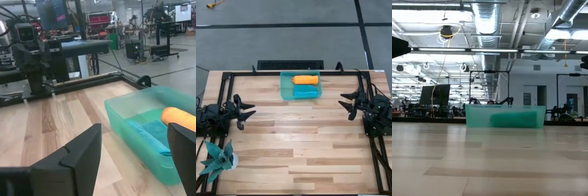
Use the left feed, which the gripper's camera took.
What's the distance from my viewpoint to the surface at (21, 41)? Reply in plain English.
Measured from the camera, the surface at (21, 41) is 60.5 centimetres away.
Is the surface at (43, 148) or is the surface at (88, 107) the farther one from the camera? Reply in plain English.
Comparing the surface at (88, 107) and the surface at (43, 148), the more distant object is the surface at (88, 107).
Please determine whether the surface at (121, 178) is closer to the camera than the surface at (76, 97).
yes
